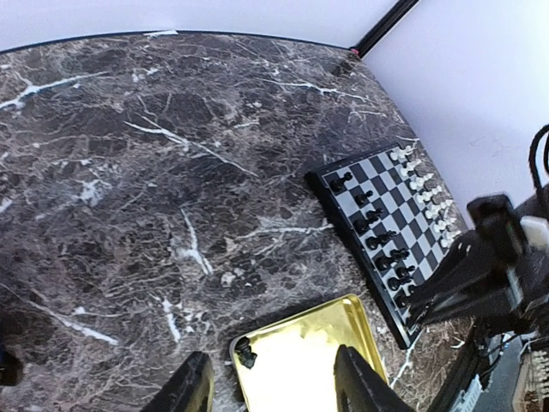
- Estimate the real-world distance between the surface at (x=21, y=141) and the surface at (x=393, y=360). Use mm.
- 518 mm
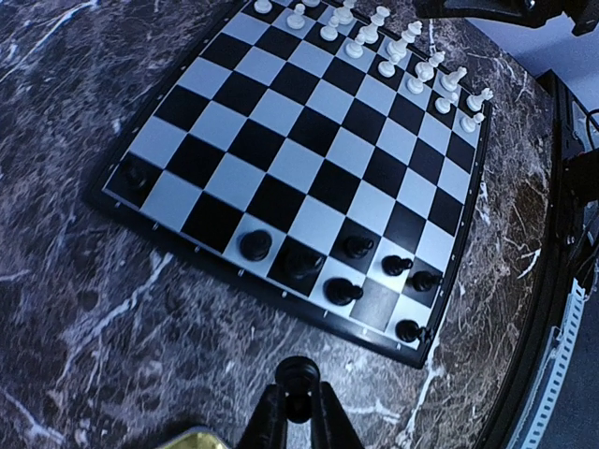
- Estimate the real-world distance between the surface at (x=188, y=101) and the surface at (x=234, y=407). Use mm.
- 223 mm
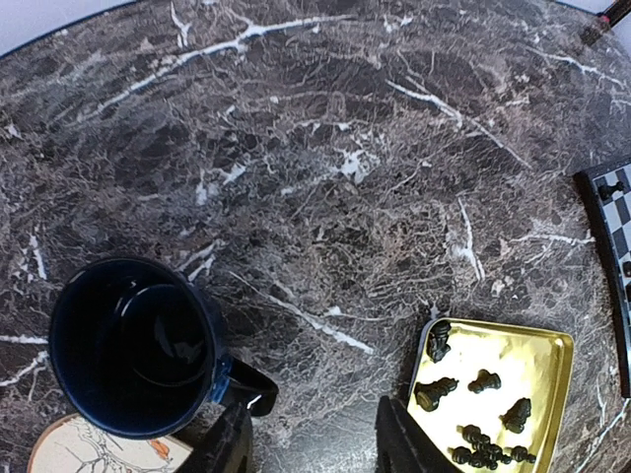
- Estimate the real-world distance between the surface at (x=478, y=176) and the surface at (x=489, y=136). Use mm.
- 50 mm
